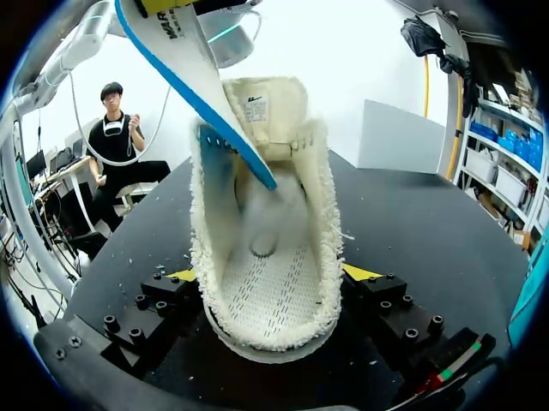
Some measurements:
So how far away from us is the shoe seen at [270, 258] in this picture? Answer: Approximately 4.9 inches.
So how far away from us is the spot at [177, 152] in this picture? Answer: Approximately 55.0 inches.
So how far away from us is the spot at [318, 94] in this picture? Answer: Approximately 45.2 inches.
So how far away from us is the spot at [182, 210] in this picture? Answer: Approximately 7.8 inches.
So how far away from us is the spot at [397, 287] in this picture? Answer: Approximately 2.5 inches.
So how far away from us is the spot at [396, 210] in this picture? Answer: Approximately 7.9 inches.
